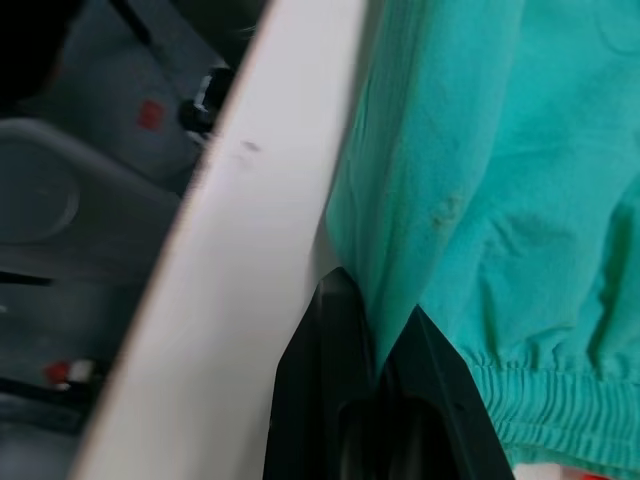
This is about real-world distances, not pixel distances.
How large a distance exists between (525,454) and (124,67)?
0.978 m

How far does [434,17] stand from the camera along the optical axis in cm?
7.4

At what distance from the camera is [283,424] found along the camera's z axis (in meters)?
0.059

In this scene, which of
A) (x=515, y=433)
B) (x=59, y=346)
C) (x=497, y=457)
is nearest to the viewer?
(x=497, y=457)

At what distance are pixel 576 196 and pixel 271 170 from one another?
8.7 cm

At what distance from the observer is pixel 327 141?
123 millimetres

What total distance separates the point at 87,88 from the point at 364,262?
3.162 feet

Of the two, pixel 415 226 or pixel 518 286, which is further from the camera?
pixel 518 286

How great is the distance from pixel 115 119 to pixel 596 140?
91.6 centimetres

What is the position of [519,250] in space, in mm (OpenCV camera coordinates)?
(56, 3, 108)

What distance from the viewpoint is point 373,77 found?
95mm

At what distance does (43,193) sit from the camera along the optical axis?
0.233m

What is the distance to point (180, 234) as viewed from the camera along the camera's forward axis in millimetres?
115

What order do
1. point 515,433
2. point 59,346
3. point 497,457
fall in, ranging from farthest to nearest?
point 59,346 → point 515,433 → point 497,457

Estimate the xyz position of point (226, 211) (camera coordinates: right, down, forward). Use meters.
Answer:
(-0.026, -0.008, 0.117)

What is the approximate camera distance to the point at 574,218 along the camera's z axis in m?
0.108

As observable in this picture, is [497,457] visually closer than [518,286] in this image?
Yes

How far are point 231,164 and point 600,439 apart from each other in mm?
131

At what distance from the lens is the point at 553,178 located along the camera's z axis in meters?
0.108

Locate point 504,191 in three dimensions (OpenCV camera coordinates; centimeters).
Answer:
(5.2, -1.3, 10.9)

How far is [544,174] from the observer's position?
109 mm

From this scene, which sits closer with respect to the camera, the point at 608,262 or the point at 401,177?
the point at 401,177

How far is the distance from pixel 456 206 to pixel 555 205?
56 millimetres
